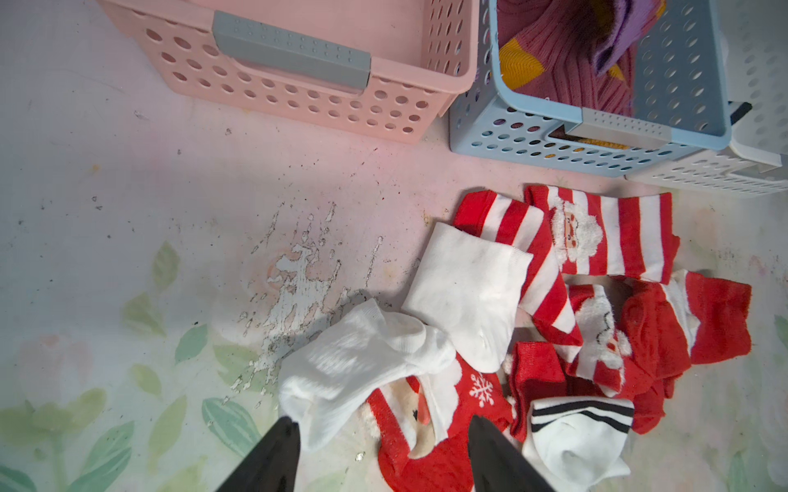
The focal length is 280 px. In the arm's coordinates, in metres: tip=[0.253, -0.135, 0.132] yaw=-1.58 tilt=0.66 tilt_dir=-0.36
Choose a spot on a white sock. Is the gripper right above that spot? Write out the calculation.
White sock: pixel (379, 347)
Spot straight below the gripper: (350, 365)
Gap right in the picture ≈ 0.020 m
Gap up in the picture ≈ 0.010 m
Picture right, in the arm's axes = (cos(yaw), sin(yaw)) = (cos(-1.58), sin(-1.58)) = (-0.009, -1.000)
Picture up, in the arm's axes = (-sin(yaw), cos(yaw)) = (1.000, -0.009)
Move = gap right · picture right + gap up · picture up = 0.020 · (-0.009, -1.000) + 0.010 · (1.000, -0.009) = (0.010, -0.020) m
New position = tip + move = (0.253, -0.135) + (0.010, -0.020) = (0.263, -0.155) m
Length of the move = √(0.010² + (-0.020)²) = 0.022 m
Lined up (within 0.02 m)? 0.022 ≥ 0.02, so no
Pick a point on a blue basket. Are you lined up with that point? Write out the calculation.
Blue basket: pixel (502, 124)
Spot straight below the gripper: (350, 365)
Gap right in the picture ≈ 0.108 m
Gap up in the picture ≈ 0.160 m
Picture right, in the arm's axes = (cos(yaw), sin(yaw)) = (cos(-1.58), sin(-1.58)) = (-0.009, -1.000)
Picture up, in the arm's axes = (-sin(yaw), cos(yaw)) = (1.000, -0.009)
Move = gap right · picture right + gap up · picture up = 0.108 · (-0.009, -1.000) + 0.160 · (1.000, -0.009) = (0.159, -0.109) m
New position = tip + move = (0.253, -0.135) + (0.159, -0.109) = (0.412, -0.244) m
Length of the move = √(0.159² + (-0.109)²) = 0.193 m
Lined up (within 0.02 m)? 0.193 ≥ 0.02, so no
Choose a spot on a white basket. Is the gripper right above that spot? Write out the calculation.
White basket: pixel (704, 171)
Spot straight below the gripper: (350, 365)
Gap right in the picture ≈ 0.331 m
Gap up in the picture ≈ 0.152 m
Picture right, in the arm's axes = (cos(yaw), sin(yaw)) = (cos(-1.58), sin(-1.58)) = (-0.009, -1.000)
Picture up, in the arm's axes = (-sin(yaw), cos(yaw)) = (1.000, -0.009)
Move = gap right · picture right + gap up · picture up = 0.331 · (-0.009, -1.000) + 0.152 · (1.000, -0.009) = (0.149, -0.332) m
New position = tip + move = (0.253, -0.135) + (0.149, -0.332) = (0.402, -0.467) m
Length of the move = √(0.149² + (-0.332)²) = 0.364 m
Lined up (within 0.02 m)? 0.364 ≥ 0.02, so no
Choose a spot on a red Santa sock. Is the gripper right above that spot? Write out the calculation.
Red Santa sock: pixel (614, 236)
Spot straight below the gripper: (350, 365)
Gap right in the picture ≈ 0.258 m
Gap up in the picture ≈ 0.096 m
Picture right, in the arm's axes = (cos(yaw), sin(yaw)) = (cos(-1.58), sin(-1.58)) = (-0.009, -1.000)
Picture up, in the arm's axes = (-sin(yaw), cos(yaw)) = (1.000, -0.009)
Move = gap right · picture right + gap up · picture up = 0.258 · (-0.009, -1.000) + 0.096 · (1.000, -0.009) = (0.094, -0.259) m
New position = tip + move = (0.253, -0.135) + (0.094, -0.259) = (0.347, -0.394) m
Length of the move = √(0.094² + (-0.259)²) = 0.276 m
Lined up (within 0.02 m)? 0.276 ≥ 0.02, so no
